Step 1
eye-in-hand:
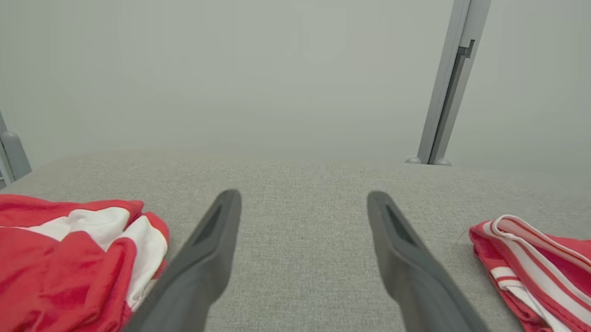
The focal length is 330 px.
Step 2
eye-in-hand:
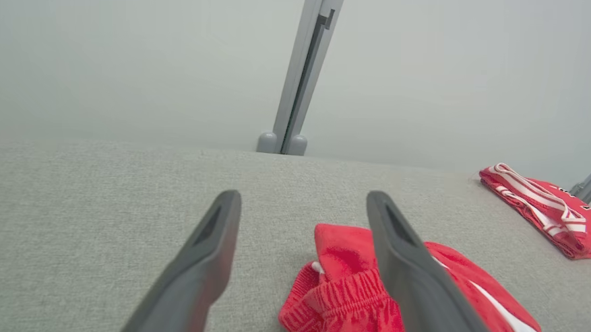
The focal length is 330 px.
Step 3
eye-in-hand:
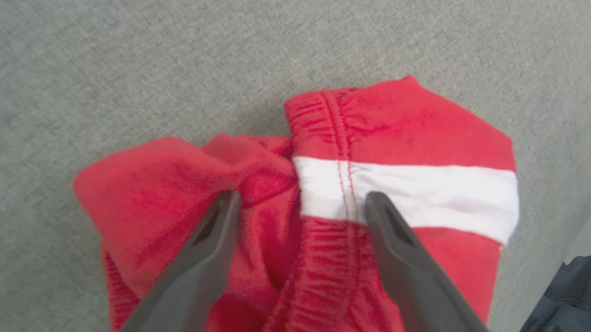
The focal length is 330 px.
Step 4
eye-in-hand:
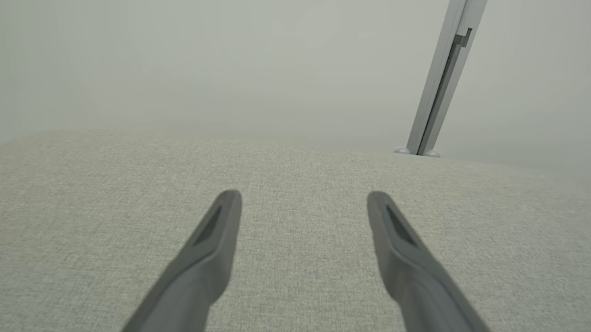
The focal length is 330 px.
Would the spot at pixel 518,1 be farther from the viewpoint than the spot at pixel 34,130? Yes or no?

No

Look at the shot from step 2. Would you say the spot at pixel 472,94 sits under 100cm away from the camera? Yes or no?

Yes

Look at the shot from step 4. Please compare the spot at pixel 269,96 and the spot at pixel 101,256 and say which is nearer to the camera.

spot at pixel 101,256

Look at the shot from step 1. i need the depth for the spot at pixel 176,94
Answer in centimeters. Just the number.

74.7

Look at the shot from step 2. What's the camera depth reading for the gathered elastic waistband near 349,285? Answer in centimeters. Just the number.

18.6

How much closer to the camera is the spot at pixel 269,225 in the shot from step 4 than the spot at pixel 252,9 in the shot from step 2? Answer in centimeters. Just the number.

28.9

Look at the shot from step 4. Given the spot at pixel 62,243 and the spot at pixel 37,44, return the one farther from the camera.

spot at pixel 37,44

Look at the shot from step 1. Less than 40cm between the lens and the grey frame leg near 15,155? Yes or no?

No

